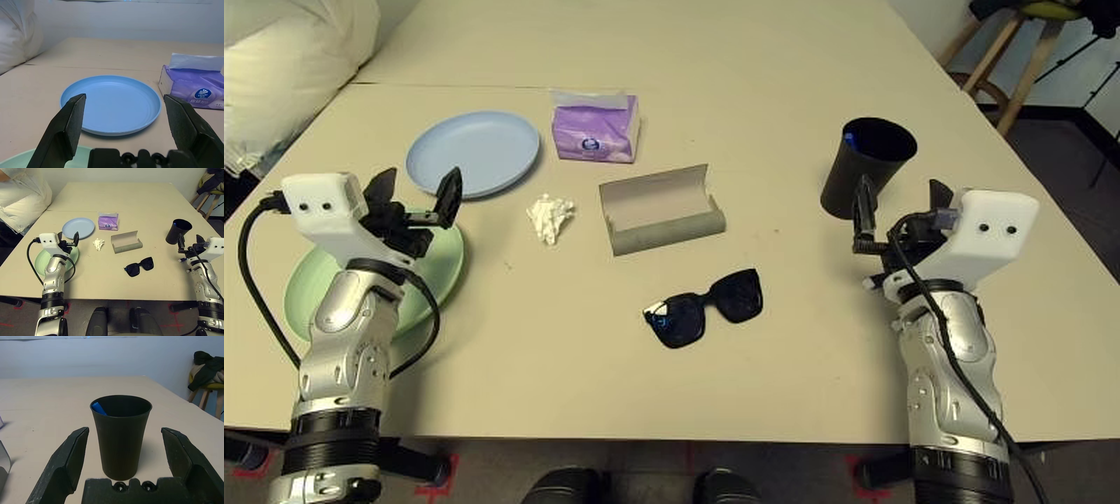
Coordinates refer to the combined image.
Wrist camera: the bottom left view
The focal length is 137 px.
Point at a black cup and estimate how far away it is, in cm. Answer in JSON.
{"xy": [120, 435], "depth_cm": 16.8}
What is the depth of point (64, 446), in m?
0.089
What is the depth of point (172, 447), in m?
0.099
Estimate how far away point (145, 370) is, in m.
1.344
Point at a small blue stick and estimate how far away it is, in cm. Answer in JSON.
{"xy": [99, 409], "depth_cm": 18.3}
